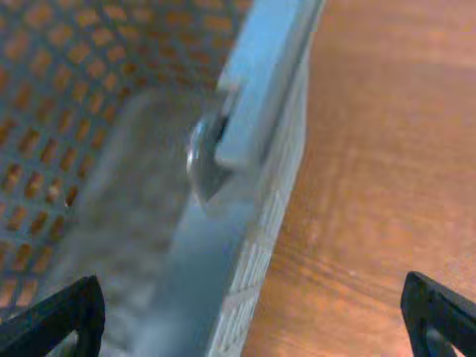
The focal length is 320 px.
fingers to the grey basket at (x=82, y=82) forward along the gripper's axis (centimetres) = 27.2
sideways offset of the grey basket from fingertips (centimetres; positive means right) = -17.9
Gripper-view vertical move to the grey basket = up
